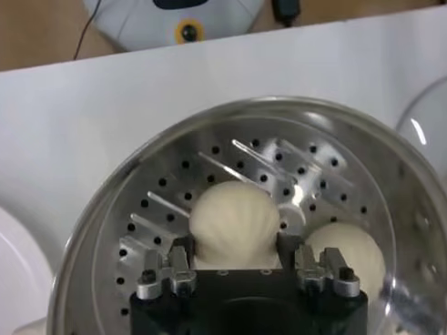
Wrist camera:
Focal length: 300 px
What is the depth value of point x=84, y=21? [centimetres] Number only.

105.8

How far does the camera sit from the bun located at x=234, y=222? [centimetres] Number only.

22.5

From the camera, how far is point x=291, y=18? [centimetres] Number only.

114.2

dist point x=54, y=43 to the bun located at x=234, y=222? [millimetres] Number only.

1126

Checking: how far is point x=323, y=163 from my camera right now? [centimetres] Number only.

27.2

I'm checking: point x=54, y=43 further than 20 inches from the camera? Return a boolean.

True

